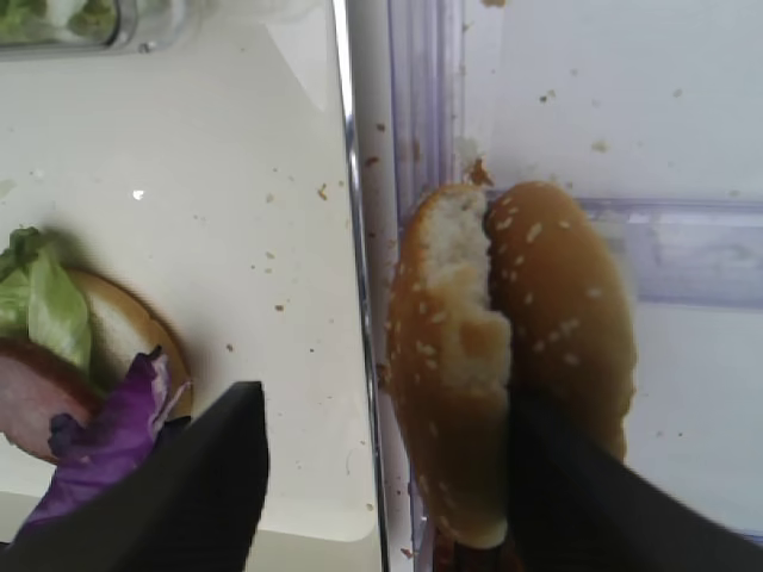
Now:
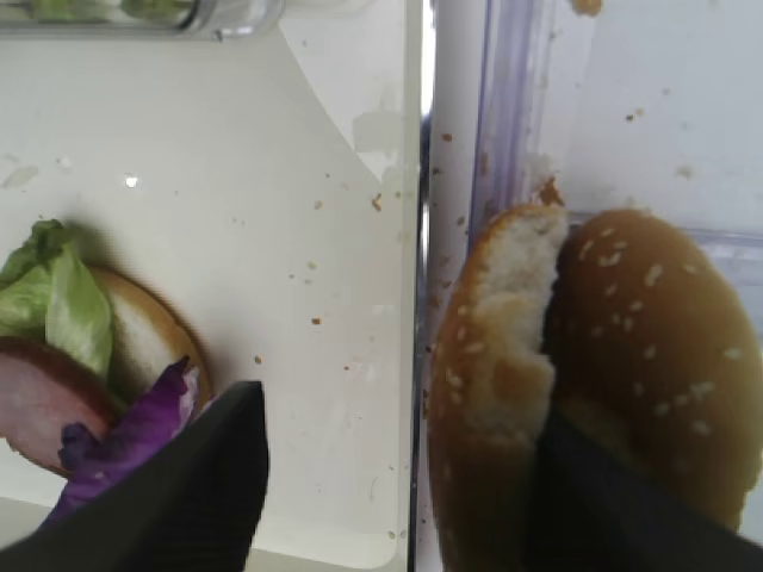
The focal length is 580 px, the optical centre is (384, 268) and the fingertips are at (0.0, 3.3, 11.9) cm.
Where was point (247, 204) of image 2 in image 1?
[205, 201]
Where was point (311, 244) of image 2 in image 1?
[267, 236]
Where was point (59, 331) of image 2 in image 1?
[40, 329]
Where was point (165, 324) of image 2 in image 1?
[140, 319]
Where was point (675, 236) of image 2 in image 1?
[559, 199]
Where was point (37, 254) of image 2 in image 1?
[16, 259]
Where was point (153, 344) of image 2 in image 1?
[129, 338]
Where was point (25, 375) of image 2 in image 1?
[13, 372]
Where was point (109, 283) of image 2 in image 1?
[85, 283]
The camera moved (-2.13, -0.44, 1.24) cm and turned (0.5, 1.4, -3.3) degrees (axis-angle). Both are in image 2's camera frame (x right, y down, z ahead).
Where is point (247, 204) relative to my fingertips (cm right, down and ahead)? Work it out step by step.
Same point in image 1: (205, 201)
Lens distortion: small
With the camera's turn undone = (205, 201) rotated by (-0.5, -1.4, 3.3) degrees = (194, 195)
Shift in x = 194 - 247 = -53 px
Pixels from centre = 194 - 384 = -190 px
Depth = (focal length * move right - pixels from centre * move ahead) / shift = (580 * (-2.13) - (-190) * 1.24) / (-53) = (-1235.4 - (-235.6)) / (-53) = -999.8 / (-53) = 18.9 cm
Right of the camera = (x - centre x) * depth / focal length = (247 - 384) * 18.9 / 580 = -4.5 cm
Down from the camera = (y - centre y) * depth / focal length = (204 - 268) * 18.9 / 580 = -2.1 cm
From the fingertips = (right, down, depth) - fingertips = (-4.5, -2.1, 18.9) - (0.0, 3.3, 11.9) = (-4.5, -5.4, 7.0) cm
Between the fingers? no
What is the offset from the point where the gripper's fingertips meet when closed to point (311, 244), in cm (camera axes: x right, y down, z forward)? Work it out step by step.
Same point in image 1: (267, 236)
Lens distortion: small
With the camera's turn undone = (267, 236) rotated by (-0.5, -1.4, 3.3) degrees = (254, 234)
Shift in x = 254 - 311 = -57 px
Pixels from centre = 254 - 384 = -130 px
Depth = (focal length * move right - pixels from centre * move ahead) / shift = (580 * (-2.13) - (-130) * 1.24) / (-57) = (-1235.4 - (-161.2)) / (-57) = -1074.2 / (-57) = 18.8 cm
Right of the camera = (x - centre x) * depth / focal length = (311 - 384) * 18.8 / 580 = -2.4 cm
Down from the camera = (y - centre y) * depth / focal length = (244 - 268) * 18.8 / 580 = -0.8 cm
From the fingertips = (right, down, depth) - fingertips = (-2.4, -0.8, 18.8) - (0.0, 3.3, 11.9) = (-2.4, -4.1, 6.9) cm
Between the fingers? no
